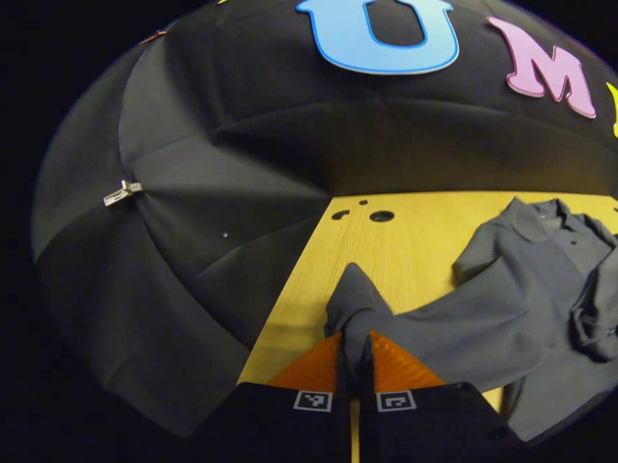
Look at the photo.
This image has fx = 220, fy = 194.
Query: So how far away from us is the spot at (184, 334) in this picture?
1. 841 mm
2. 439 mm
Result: 2
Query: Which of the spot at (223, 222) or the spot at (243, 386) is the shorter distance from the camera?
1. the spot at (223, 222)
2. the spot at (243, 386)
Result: 2
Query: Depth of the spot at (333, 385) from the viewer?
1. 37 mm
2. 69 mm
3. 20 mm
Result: 2
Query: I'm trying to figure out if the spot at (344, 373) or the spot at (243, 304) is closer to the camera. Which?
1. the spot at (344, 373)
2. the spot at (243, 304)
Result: 1
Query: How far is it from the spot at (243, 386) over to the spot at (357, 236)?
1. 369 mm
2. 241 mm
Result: 1
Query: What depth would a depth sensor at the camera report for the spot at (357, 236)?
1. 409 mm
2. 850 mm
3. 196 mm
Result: 1
